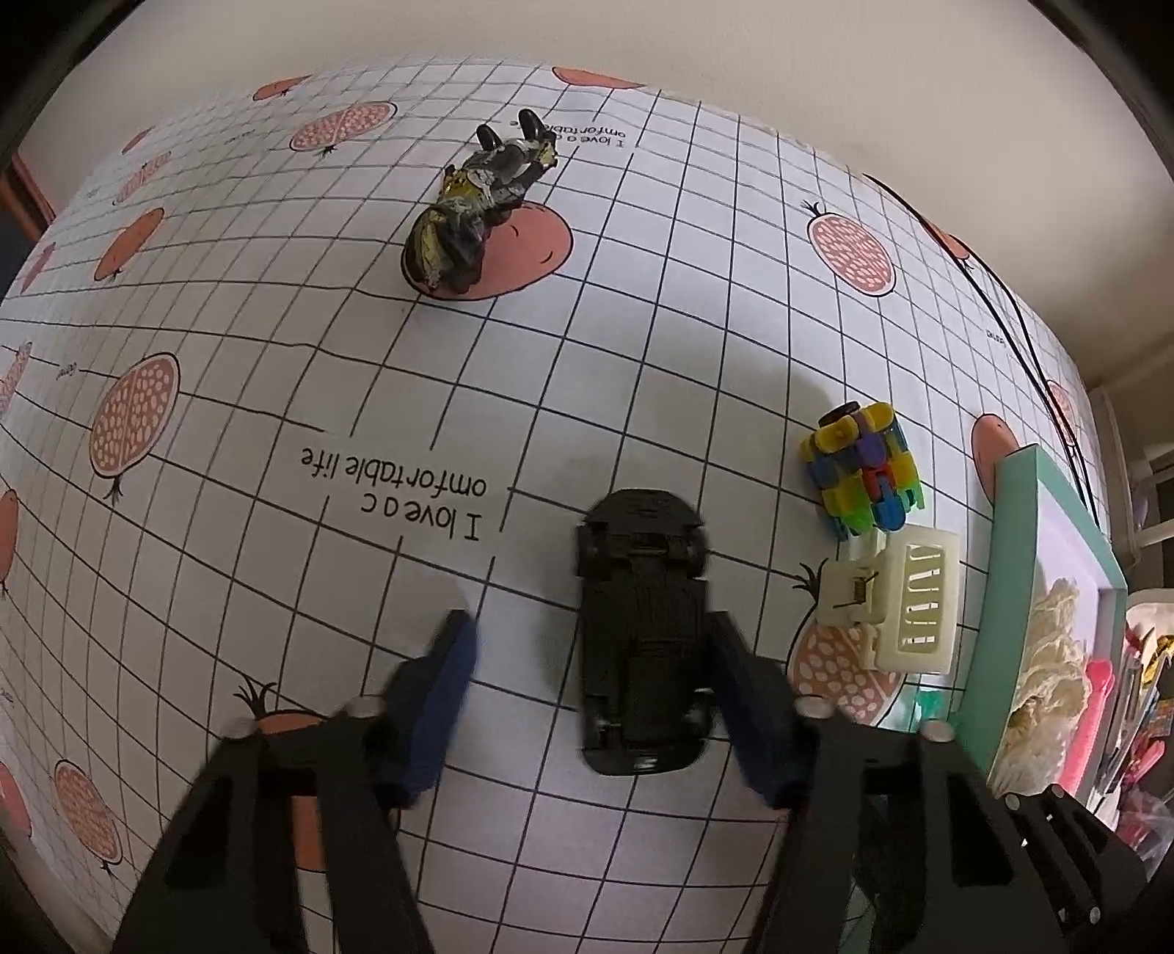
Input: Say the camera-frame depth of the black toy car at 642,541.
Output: 122 mm
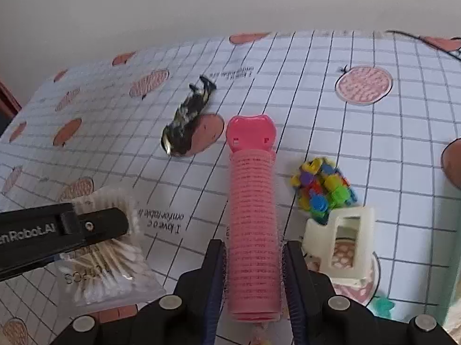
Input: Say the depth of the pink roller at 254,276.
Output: 110 mm
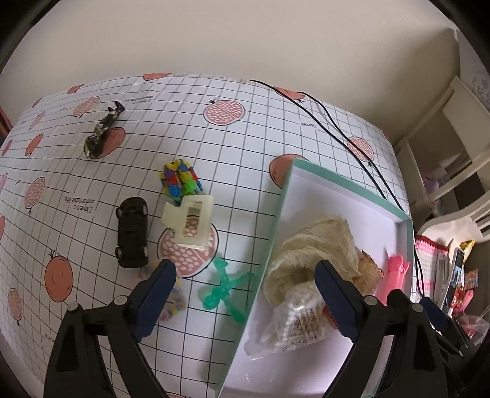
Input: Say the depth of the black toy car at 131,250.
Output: 156 mm
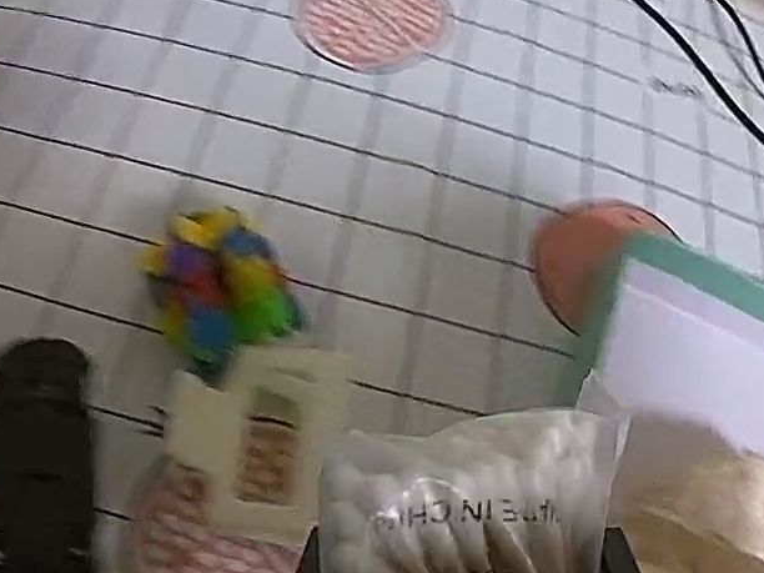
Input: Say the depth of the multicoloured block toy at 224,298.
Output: 206 mm
